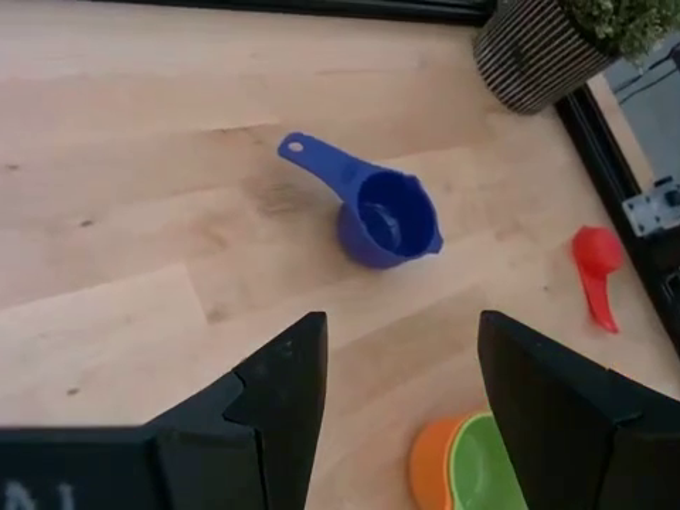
Q1. At what distance from the camera does the point at (571, 468) appear, in millimetres? No need to be exact. Use a full sentence.
A1. The point at (571, 468) appears at a camera distance of 67 millimetres.

Q2. How far is the point at (174, 64) located from the point at (254, 254), in millimetres? No need to be exact. Use a full sentence.
A2. A string stretched from the point at (174, 64) to the point at (254, 254) would measure 162 millimetres.

Q3. Tell me the distance from the camera to the point at (91, 108). I need it in millimetres. No need to be exact. Use a full sentence.
A3. The point at (91, 108) lies at roughly 321 millimetres from the camera.

Q4. Now find how far the point at (571, 468) is from the point at (91, 108). I need it in millimetres. No need to be exact. Use a full sentence.
A4. The point at (571, 468) lies at a distance from the point at (91, 108) of about 352 millimetres.

Q5. Please tell me the depth of the point at (254, 254) as seen from the camera. I need it in millimetres. No need to be exact. Use a full sentence.
A5. From the viewpoint of this photo, the point at (254, 254) is 341 millimetres away.

